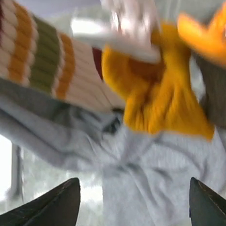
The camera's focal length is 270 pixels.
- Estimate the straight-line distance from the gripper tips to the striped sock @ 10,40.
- 144 mm
